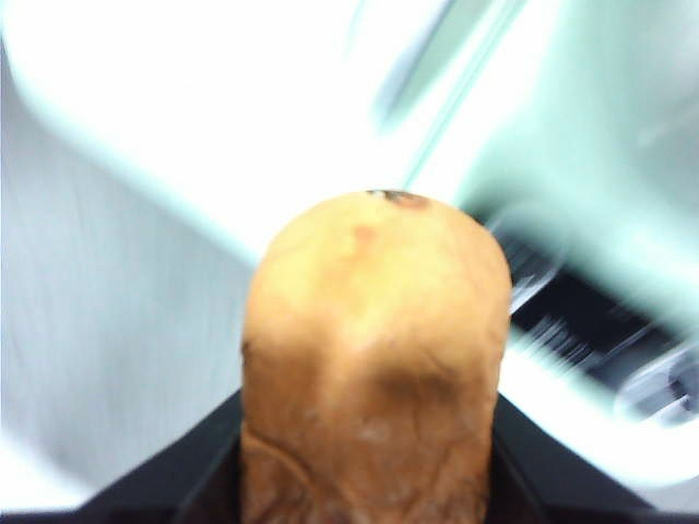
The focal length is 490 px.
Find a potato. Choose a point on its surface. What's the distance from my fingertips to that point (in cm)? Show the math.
Where the fingertips would meet: pixel (362, 378), depth ≈ 12.3 cm
Potato: pixel (374, 349), depth ≈ 7.1 cm
Forward = object depth − fingertip depth = 7.1 − 12.3 = -5.2 cm
Right of the fingertips ≈ 0.1 cm
Down from the fingertips ≈ -1.7 cm
Distance = √(forward² + right² + down²) = √((-5.2)² + 0.1² + (-1.7)²) = 5.5 cm
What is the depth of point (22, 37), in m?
0.178
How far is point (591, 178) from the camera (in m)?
0.195
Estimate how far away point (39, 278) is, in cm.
28.8
